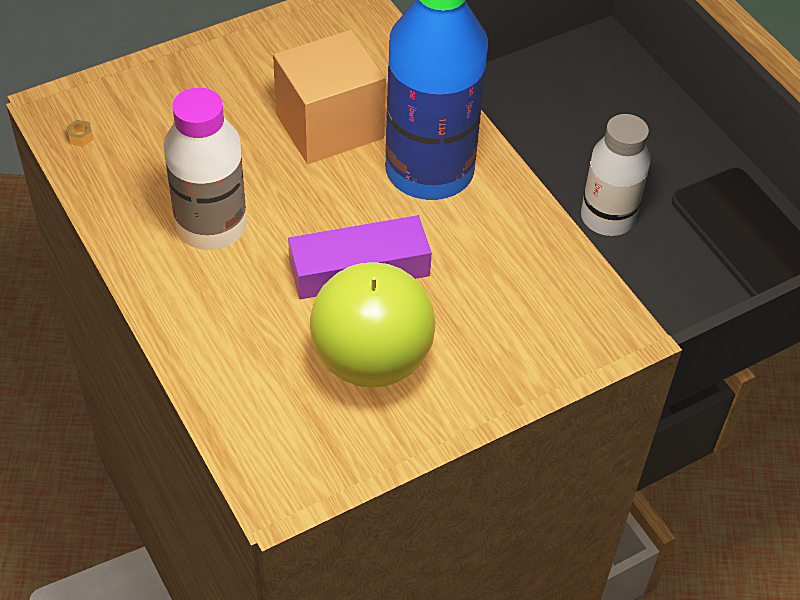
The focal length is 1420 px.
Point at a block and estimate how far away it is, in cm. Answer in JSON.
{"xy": [329, 96], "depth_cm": 93.1}
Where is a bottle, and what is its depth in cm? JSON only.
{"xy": [205, 172], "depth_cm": 86.5}
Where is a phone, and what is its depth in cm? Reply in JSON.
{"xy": [742, 228], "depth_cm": 108.7}
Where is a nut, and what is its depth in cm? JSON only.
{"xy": [78, 128], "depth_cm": 98.1}
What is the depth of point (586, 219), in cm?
109.1
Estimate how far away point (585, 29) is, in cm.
123.1
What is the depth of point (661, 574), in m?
1.267
